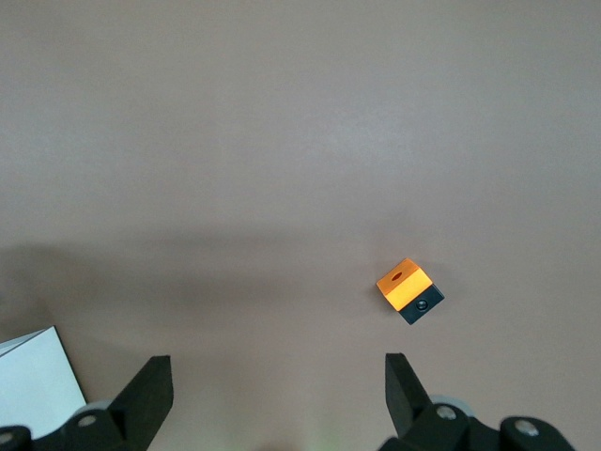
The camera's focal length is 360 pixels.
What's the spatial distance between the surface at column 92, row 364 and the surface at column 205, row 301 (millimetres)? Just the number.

249

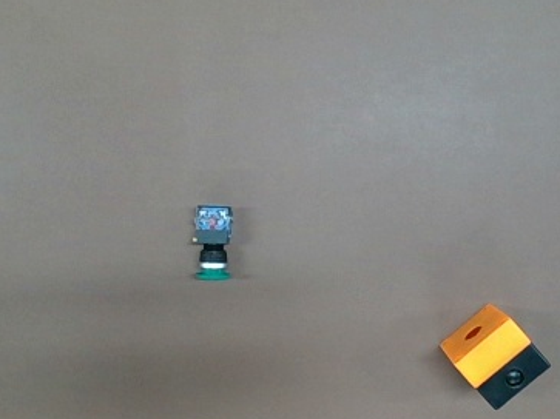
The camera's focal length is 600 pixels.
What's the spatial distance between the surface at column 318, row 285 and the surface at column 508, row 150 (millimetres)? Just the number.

247

